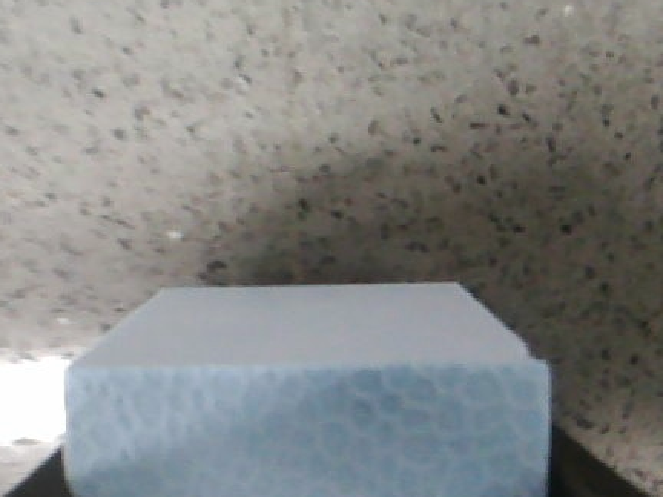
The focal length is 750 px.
The distance between the lens and pixel x=75, y=169 is 160 mm.
Checking pixel x=593, y=249 against pixel x=108, y=488, the farther from the camera turns out to be pixel x=593, y=249.
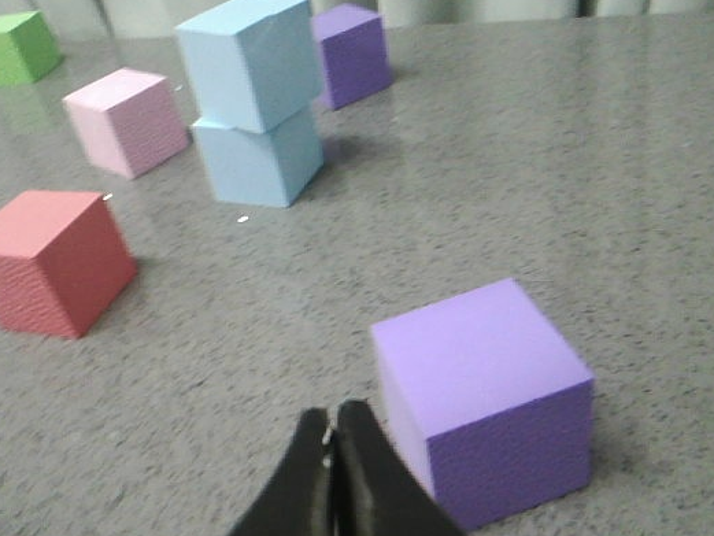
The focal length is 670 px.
The distance between the lens and pixel x=48, y=529 is 287 mm.
Checking pixel x=81, y=446 against pixel x=247, y=161, the farther from the camera turns out to be pixel x=247, y=161.
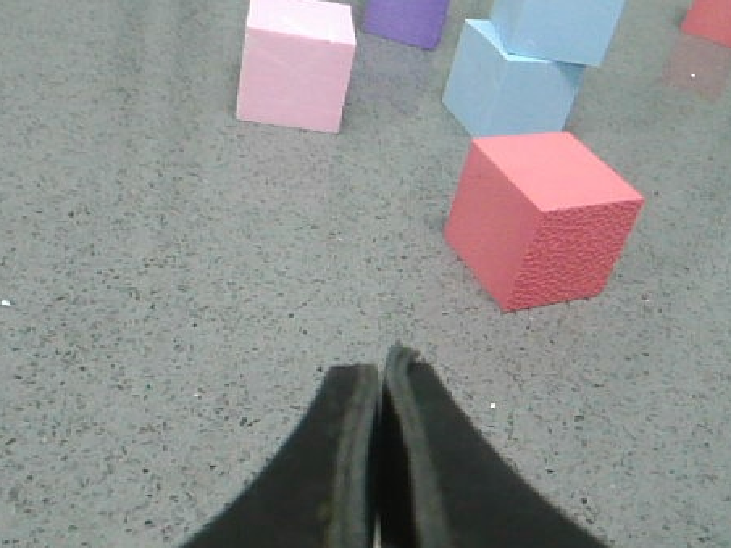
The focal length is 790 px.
The distance between the lens and pixel x=105, y=374 is 303 mm.
Checking pixel x=655, y=168 against pixel x=265, y=484, the farther from the camera turns out to be pixel x=655, y=168.
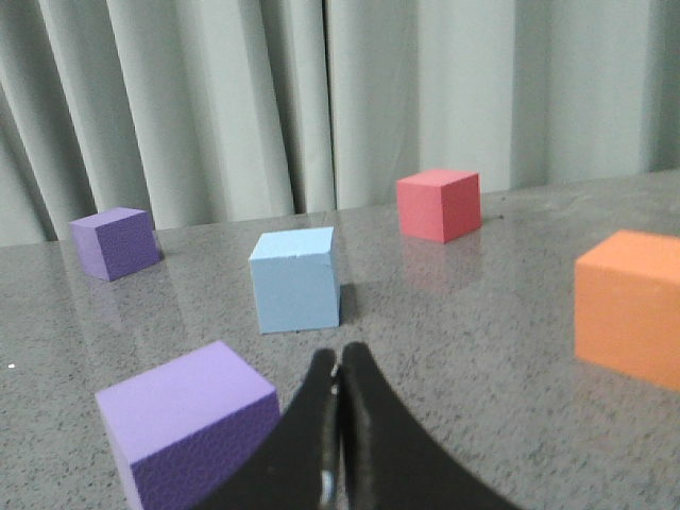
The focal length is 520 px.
The distance between the lens and pixel x=198, y=465 is 204 mm.
Checking pixel x=293, y=405 against pixel x=638, y=130, the farther from the camera turns out to be pixel x=638, y=130.
